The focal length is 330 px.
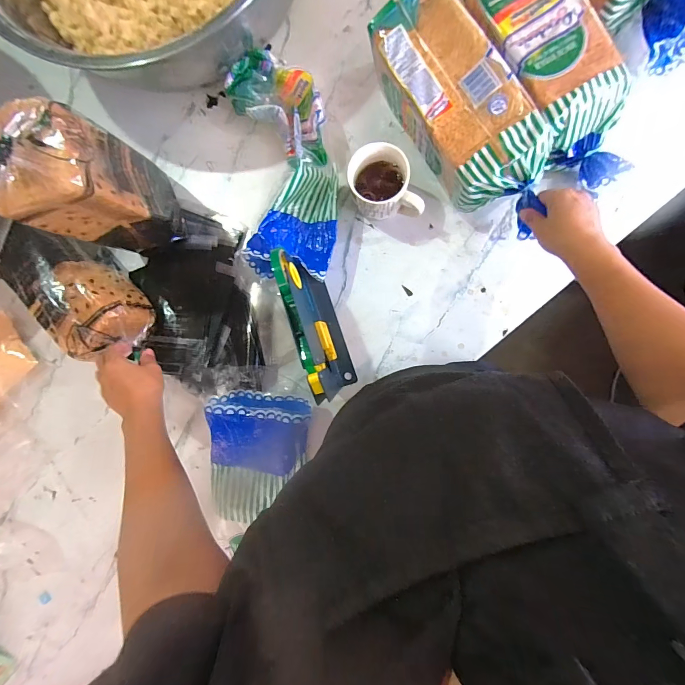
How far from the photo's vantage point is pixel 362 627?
0.541 ft

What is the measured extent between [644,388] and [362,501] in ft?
1.013

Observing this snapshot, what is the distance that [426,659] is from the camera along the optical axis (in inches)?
5.77

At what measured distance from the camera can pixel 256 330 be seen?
56.9cm

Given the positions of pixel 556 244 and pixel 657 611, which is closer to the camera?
pixel 657 611

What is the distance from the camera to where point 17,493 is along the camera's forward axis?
2.150ft

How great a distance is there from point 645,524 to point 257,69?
70.1 cm

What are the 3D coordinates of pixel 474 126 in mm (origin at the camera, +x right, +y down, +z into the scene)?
(173, -281, 436)

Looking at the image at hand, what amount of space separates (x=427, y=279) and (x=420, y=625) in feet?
1.539

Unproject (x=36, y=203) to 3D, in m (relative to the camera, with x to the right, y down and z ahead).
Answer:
(-0.346, -0.157, 0.378)

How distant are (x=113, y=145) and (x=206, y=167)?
0.538 ft

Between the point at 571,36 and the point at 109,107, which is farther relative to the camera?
the point at 109,107

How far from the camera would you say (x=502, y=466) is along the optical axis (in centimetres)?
18.4

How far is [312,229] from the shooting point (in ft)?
1.742

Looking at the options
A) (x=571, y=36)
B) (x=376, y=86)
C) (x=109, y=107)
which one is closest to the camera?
(x=571, y=36)

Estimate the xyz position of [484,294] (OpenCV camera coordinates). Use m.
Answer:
(0.227, -0.077, 0.537)

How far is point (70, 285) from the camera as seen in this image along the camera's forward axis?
0.493 metres

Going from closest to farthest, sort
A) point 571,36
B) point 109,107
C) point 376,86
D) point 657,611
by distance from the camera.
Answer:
point 657,611, point 571,36, point 376,86, point 109,107

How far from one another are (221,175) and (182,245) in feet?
0.473

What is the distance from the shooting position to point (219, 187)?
1.958 ft

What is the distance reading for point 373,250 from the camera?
1.841 ft

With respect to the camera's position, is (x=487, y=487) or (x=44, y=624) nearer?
(x=487, y=487)

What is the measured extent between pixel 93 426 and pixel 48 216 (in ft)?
1.350
